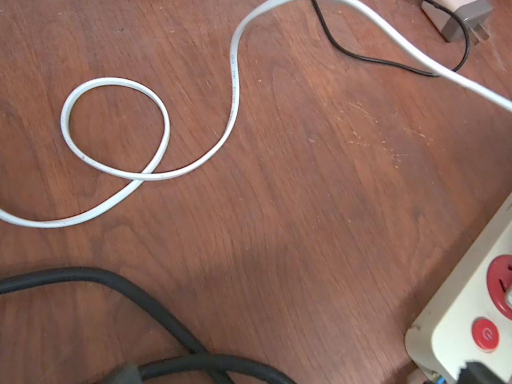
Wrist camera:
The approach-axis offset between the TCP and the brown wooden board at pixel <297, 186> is 13.0 cm.
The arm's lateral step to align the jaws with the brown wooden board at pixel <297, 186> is 0.3 cm left.
